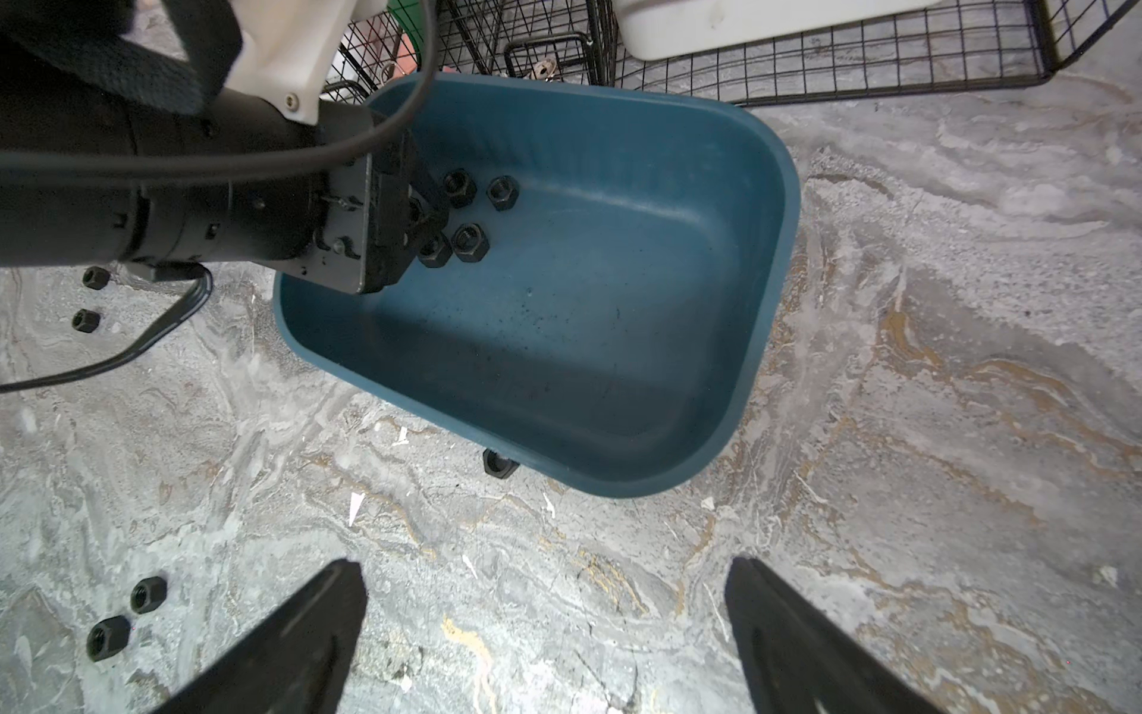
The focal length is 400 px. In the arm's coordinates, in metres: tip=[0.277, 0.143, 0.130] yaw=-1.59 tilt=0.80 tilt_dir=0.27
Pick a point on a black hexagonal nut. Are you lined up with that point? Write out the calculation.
Black hexagonal nut: at (109, 635)
Spot straight below the gripper: (619, 529)
Gap right in the picture ≈ -0.339 m
Gap up in the picture ≈ -0.073 m
Picture right, in the arm's axes = (cos(yaw), sin(yaw)) = (cos(-1.59), sin(-1.59)) = (-0.019, -1.000)
Picture up, in the arm's axes = (-sin(yaw), cos(yaw)) = (1.000, -0.019)
Move = gap right × picture right + gap up × picture up = -0.339 × (-0.019, -1.000) + (-0.073) × (1.000, -0.019) = (-0.067, 0.340) m
New position = tip + move = (0.277, 0.143) + (-0.067, 0.340) = (0.210, 0.483) m
Distance to move = √((-0.067)² + 0.340²) = 0.347 m
Lined up (within 0.02 m)? 0.347 ≥ 0.02, so no
